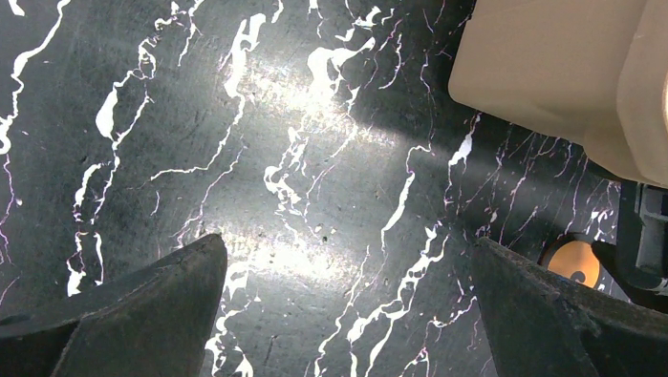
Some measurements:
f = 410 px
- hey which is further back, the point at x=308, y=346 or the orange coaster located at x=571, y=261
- The orange coaster located at x=571, y=261
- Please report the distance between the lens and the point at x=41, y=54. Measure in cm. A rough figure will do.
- ~22 cm
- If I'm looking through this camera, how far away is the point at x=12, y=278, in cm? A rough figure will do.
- ~24 cm
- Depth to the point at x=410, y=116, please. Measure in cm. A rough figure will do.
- ~30 cm
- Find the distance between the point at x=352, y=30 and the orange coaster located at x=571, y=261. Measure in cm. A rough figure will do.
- ~30 cm
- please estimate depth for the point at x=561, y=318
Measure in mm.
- ~83 mm
